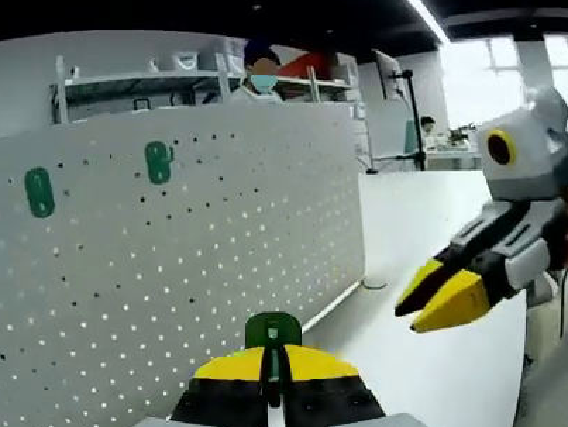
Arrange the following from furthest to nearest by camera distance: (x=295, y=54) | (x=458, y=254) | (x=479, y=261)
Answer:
(x=295, y=54) → (x=458, y=254) → (x=479, y=261)

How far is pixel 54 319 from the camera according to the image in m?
0.210

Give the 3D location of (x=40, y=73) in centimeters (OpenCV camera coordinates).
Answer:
(-214.2, -123.1, 175.3)

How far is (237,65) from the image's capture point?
2.801 meters

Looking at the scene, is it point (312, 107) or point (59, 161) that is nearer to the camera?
point (59, 161)

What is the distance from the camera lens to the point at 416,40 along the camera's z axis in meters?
4.458

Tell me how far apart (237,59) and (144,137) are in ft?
9.697

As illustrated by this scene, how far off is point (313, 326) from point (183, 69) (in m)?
2.575

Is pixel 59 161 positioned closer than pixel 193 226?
Yes

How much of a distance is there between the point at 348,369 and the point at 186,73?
2.747 meters

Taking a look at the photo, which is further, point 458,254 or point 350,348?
point 350,348

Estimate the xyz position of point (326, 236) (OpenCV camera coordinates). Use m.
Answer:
(0.073, 0.039, 0.513)

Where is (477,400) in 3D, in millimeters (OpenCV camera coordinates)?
(239, 229, 253)

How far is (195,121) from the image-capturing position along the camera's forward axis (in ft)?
1.040

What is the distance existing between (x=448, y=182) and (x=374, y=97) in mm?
4208

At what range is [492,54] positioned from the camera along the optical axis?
154.03 inches

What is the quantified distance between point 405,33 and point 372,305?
5.225 meters

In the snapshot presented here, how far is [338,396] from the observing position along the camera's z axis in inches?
2.70

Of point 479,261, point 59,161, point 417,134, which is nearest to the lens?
point 479,261

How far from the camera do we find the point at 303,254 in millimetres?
471

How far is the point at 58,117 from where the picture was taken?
192.0cm

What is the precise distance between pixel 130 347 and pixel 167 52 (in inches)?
128.20

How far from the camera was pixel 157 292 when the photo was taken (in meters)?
0.295
